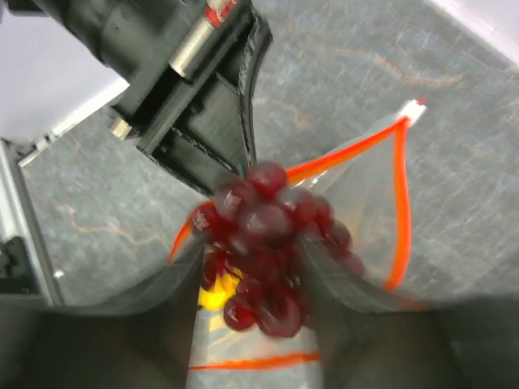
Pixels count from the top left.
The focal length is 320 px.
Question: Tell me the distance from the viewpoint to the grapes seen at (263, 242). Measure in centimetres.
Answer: 13.6

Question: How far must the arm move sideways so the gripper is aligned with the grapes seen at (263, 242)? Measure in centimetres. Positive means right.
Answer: 0.4

